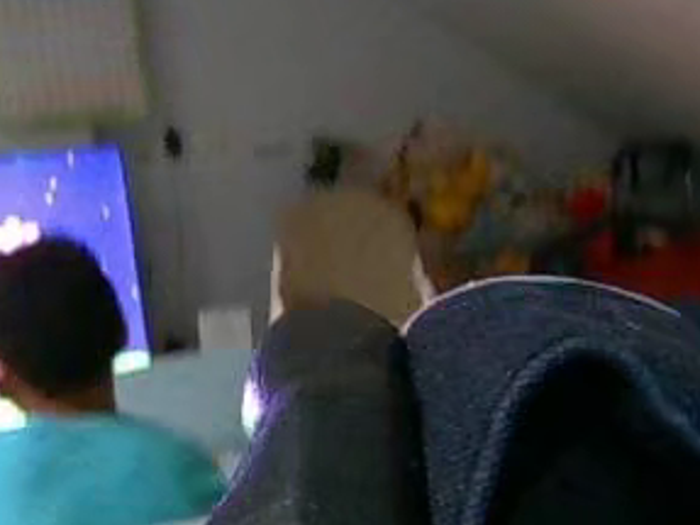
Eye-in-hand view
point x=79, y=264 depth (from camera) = 45.3 in
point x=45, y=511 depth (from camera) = 39.3 in
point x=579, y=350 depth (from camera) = 2.7 in
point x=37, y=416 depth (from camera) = 44.0 in
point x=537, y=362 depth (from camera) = 2.7 in
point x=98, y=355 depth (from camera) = 45.0 in
